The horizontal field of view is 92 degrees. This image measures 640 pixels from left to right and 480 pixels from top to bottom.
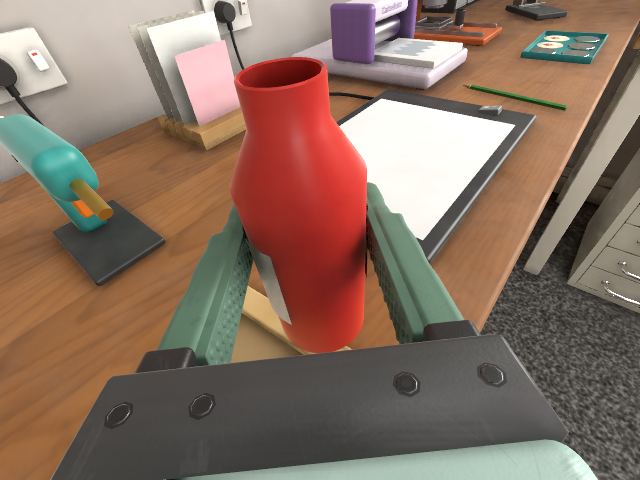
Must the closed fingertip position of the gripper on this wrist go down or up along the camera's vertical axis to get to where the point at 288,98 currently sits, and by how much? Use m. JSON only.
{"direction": "up", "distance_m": 0.019}

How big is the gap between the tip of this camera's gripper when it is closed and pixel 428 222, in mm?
161

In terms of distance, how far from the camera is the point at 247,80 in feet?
0.32

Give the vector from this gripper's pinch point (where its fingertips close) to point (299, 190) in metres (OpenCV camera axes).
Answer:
(0.001, 0.004, -0.070)

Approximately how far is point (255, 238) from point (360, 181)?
0.142 feet

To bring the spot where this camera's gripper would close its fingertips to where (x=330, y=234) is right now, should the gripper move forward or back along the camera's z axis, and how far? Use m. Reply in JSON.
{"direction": "back", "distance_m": 0.059}

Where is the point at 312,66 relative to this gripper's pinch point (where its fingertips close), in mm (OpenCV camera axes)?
(5, -36, -68)

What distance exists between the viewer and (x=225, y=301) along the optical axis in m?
0.10

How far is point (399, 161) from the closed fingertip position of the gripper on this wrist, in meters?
0.23

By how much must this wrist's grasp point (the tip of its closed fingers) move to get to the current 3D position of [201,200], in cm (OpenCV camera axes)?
(-13.3, -2.7, 19.9)

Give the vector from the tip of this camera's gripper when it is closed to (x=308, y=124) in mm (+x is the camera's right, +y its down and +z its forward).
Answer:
(4, -15, -75)

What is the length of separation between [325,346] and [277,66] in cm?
13.1

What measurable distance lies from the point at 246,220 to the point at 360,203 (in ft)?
0.14

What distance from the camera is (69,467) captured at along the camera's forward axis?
4.9 centimetres

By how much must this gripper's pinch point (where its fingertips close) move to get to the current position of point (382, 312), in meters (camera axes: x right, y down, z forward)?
(0.055, 0.075, 0.071)

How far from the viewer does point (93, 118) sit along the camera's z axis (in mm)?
515

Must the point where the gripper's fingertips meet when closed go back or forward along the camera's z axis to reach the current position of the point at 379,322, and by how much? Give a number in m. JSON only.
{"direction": "forward", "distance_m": 0.065}

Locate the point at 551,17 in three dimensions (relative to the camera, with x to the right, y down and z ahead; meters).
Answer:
(0.586, -0.563, 0.785)

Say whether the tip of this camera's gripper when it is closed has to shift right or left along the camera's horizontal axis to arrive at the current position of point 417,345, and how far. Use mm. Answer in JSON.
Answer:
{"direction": "right", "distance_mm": 26}

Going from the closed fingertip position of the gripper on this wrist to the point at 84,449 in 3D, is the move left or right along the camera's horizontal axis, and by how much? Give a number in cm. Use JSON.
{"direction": "left", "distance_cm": 3.2}
